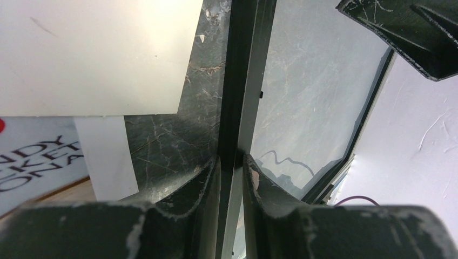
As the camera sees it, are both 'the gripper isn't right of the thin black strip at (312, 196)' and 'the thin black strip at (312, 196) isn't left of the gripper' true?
Yes
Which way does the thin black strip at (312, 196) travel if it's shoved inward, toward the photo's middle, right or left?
Left
